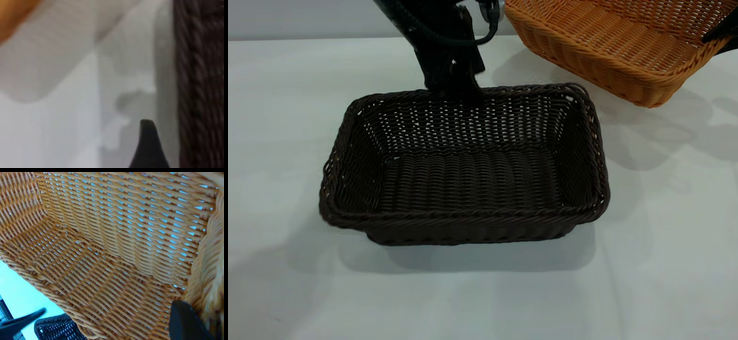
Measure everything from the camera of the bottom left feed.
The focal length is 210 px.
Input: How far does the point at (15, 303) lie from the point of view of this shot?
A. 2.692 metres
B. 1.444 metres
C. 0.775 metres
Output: C
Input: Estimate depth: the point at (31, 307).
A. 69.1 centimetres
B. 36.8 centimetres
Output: A
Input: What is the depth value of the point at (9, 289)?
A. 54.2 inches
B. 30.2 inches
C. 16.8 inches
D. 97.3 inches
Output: B
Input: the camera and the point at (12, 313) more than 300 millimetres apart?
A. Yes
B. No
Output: A
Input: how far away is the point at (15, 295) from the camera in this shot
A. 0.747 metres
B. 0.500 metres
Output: A
